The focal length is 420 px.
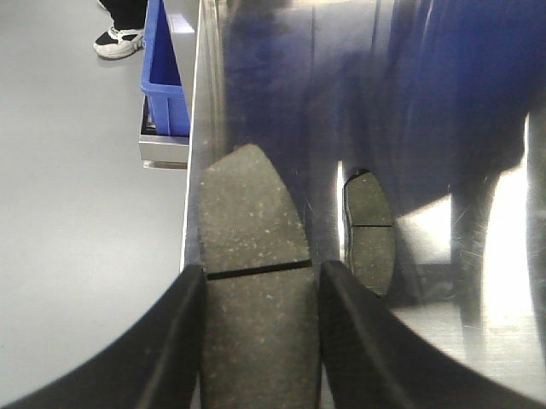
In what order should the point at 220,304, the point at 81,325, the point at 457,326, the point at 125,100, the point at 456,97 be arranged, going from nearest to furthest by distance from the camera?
the point at 220,304
the point at 457,326
the point at 456,97
the point at 81,325
the point at 125,100

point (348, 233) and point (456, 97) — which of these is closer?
point (348, 233)

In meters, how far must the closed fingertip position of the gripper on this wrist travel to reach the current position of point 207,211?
0.029

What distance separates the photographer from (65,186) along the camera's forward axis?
1.204 m

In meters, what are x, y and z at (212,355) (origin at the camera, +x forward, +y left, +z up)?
(0.143, 0.016, -0.058)

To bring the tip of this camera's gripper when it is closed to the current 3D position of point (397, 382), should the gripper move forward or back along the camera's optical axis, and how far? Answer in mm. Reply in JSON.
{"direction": "back", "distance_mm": 56}

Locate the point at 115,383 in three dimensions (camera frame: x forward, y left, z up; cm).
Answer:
(6.4, 2.2, -3.0)

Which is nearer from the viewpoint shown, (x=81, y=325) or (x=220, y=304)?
(x=220, y=304)

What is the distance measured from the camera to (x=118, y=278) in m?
1.084

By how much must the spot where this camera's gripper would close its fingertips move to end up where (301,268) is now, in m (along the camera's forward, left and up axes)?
(-0.003, -0.012, 0.006)

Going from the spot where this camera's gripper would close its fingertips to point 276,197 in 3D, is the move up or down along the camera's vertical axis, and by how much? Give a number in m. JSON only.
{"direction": "up", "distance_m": 0.026}

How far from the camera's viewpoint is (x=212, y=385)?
112 millimetres

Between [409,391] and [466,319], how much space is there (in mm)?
289

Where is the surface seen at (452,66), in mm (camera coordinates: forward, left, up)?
(432, -197, 121)

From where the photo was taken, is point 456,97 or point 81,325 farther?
point 81,325

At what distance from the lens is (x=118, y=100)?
135.5cm

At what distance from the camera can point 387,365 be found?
0.070 m

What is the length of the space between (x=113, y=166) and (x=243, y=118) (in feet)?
3.080

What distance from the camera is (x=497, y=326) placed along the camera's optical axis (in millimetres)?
308

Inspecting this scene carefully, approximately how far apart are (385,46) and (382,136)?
0.116 meters

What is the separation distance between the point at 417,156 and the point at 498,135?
83 millimetres

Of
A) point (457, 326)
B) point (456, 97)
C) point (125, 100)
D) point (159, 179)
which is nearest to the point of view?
point (457, 326)

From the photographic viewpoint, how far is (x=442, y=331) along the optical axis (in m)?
0.306

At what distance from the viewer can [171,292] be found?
98mm

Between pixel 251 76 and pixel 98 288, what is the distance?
2.777 ft

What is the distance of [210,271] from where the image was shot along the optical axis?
15.0cm

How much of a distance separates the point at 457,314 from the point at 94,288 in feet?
3.141
